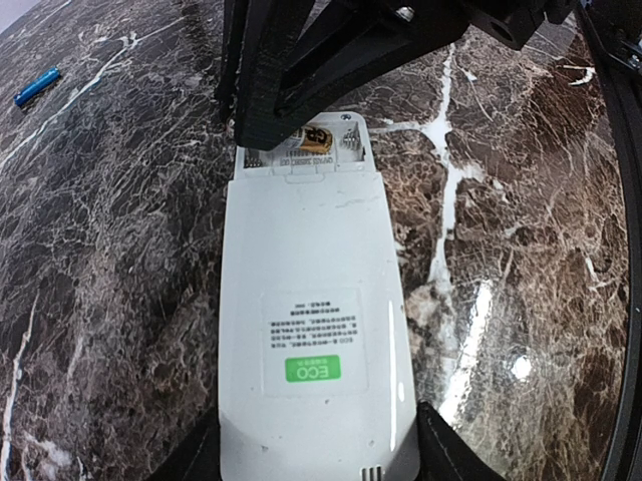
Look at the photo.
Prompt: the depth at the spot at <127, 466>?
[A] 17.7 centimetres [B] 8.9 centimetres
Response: [B]

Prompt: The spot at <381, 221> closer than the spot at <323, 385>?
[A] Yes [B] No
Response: [B]

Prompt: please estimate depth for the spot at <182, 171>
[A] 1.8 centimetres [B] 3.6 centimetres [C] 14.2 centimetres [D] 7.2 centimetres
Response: [C]

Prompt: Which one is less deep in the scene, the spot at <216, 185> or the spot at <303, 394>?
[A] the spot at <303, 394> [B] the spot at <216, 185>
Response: [A]

